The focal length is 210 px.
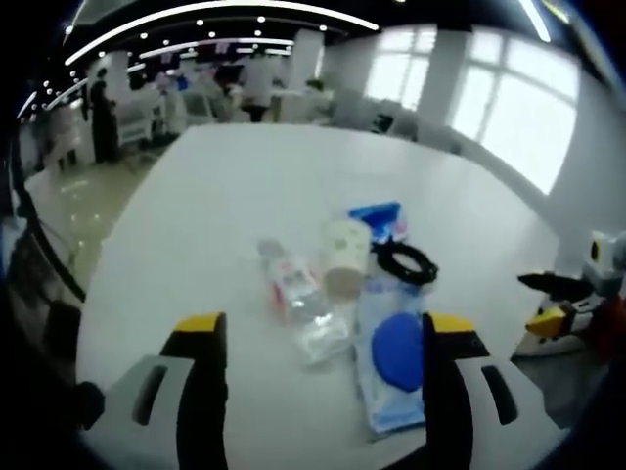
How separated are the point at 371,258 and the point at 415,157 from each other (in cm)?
85.5

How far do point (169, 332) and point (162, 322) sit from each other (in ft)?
0.06

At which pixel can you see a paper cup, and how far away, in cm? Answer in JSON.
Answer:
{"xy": [344, 257], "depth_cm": 25.9}

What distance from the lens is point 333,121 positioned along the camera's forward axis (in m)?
2.04

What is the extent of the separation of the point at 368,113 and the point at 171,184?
259.6cm

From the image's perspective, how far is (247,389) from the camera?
0.16 m

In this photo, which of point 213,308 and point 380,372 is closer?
point 380,372

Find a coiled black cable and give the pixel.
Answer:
(405, 261)

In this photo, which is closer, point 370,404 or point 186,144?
point 370,404

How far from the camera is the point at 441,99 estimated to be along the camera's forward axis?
2168 millimetres

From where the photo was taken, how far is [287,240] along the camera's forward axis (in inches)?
13.18

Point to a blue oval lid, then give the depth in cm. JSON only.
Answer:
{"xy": [393, 364], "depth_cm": 19.6}

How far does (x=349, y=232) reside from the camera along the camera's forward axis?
0.28m

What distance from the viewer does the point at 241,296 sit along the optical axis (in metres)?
0.24

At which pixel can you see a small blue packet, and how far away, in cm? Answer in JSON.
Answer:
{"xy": [381, 219], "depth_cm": 38.4}

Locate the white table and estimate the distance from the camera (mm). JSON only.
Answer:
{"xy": [225, 196], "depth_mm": 396}

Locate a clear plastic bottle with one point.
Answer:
(298, 299)

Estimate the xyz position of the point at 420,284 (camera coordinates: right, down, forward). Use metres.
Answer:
(0.150, 0.081, 0.284)

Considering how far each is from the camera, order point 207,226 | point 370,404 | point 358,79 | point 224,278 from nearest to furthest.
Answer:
point 370,404
point 224,278
point 207,226
point 358,79

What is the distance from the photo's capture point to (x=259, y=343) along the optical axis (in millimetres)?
202

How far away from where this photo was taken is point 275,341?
0.21 m

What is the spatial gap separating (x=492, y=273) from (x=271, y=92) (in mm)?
3015

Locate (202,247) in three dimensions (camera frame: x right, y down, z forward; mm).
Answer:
(-183, 25, 287)
